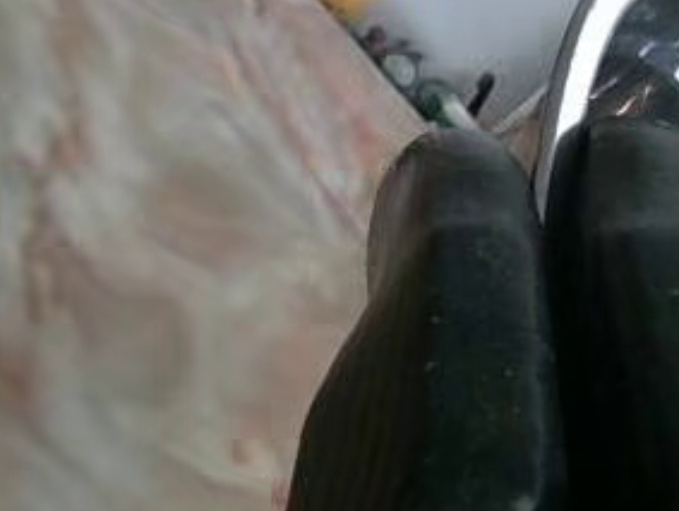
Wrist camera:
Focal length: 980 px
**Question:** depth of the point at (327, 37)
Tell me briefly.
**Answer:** Maybe 32.5 inches.

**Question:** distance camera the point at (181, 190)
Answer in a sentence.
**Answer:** The point at (181, 190) sits about 17.6 inches away.

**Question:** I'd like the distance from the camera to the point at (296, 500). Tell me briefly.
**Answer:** Somewhere near 2.7 inches.

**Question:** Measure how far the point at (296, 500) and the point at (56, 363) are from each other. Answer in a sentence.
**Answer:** It's about 10.3 inches.

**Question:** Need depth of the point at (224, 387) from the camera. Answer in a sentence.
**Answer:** The camera is 15.1 inches from the point at (224, 387).

